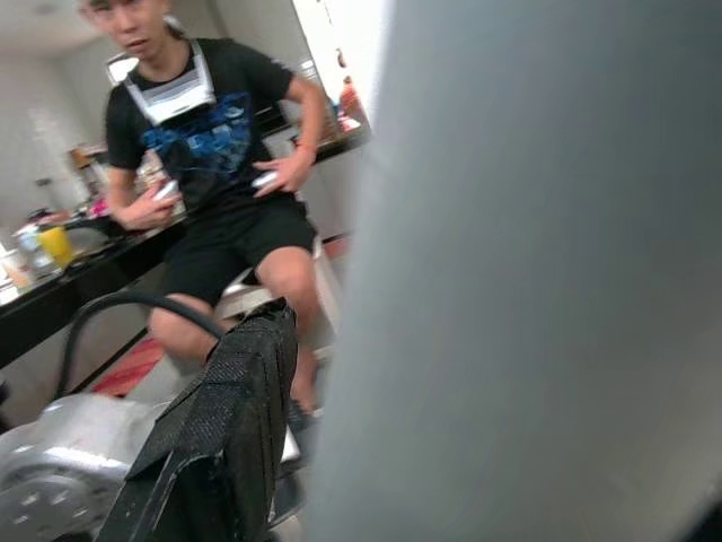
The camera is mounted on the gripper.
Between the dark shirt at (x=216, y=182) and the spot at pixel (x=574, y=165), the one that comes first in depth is the spot at pixel (x=574, y=165).
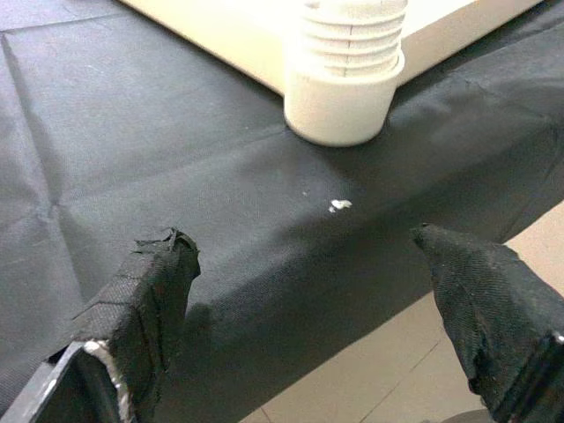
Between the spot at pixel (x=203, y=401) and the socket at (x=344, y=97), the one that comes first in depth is the spot at pixel (x=203, y=401).
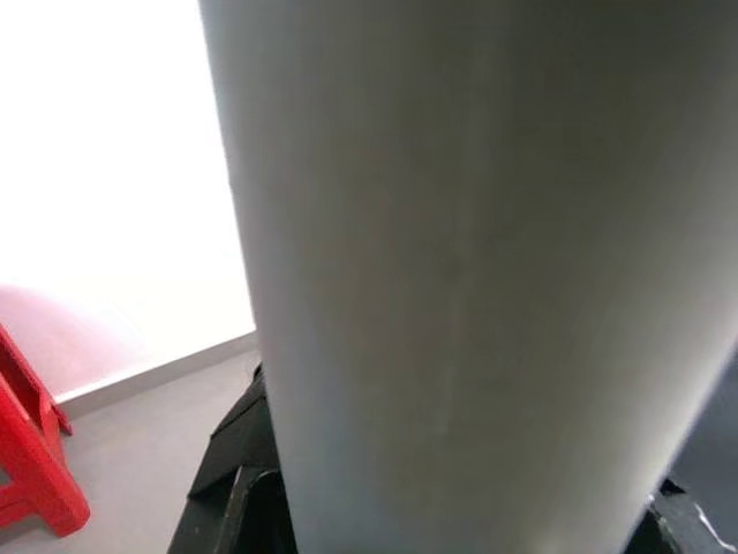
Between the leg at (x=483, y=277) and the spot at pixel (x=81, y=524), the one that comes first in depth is the leg at (x=483, y=277).
